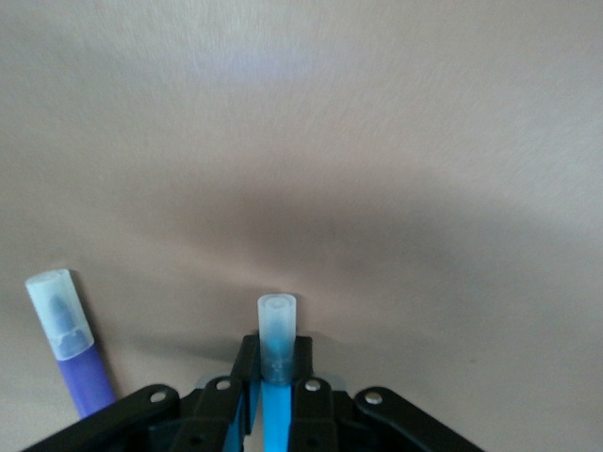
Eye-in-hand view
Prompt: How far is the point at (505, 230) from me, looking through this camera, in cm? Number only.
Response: 15.3

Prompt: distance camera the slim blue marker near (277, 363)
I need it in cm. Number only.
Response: 14.7

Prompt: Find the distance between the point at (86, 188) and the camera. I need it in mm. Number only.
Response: 144

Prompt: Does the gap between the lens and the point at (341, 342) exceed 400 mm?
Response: no

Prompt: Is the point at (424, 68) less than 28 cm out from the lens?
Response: yes

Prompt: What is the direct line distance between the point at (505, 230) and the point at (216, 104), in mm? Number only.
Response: 128

